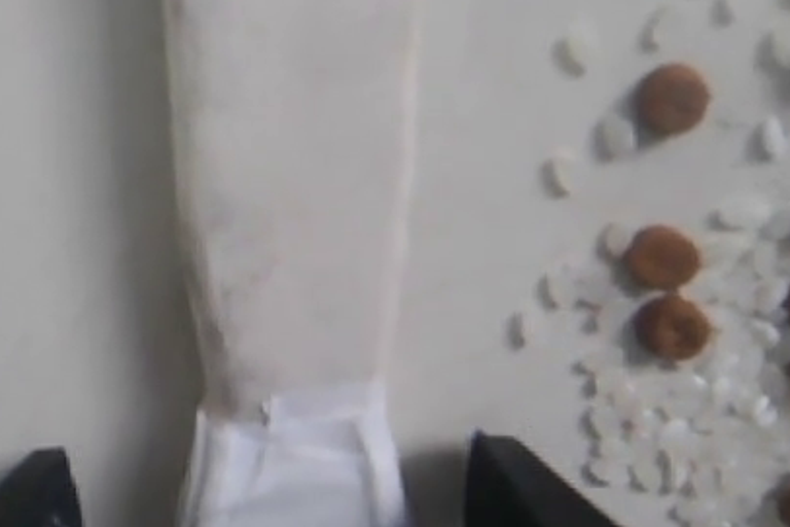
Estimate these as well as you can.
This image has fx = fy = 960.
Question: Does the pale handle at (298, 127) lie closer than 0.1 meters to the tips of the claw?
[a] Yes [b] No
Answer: a

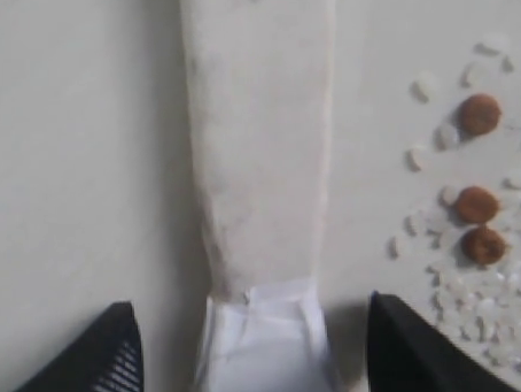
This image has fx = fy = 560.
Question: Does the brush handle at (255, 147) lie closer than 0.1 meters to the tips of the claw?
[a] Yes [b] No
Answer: a

